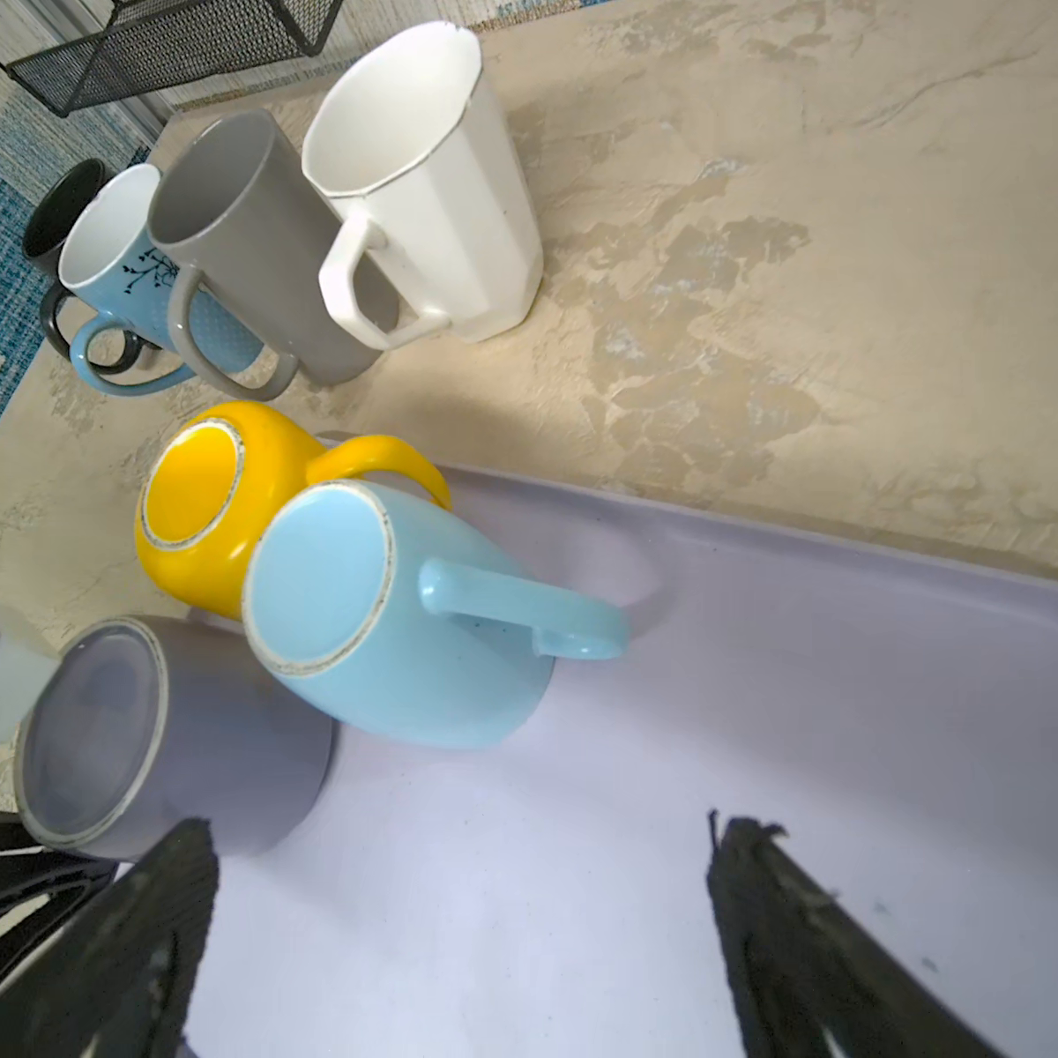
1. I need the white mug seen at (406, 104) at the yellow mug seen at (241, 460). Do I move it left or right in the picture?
left
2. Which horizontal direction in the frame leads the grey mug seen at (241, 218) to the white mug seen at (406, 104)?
right
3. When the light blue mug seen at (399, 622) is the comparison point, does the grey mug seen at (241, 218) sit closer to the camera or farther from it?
farther
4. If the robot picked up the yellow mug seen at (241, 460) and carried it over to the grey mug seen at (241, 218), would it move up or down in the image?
up
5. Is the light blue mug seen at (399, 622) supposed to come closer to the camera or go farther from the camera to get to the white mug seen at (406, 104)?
farther
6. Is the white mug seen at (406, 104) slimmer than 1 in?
no
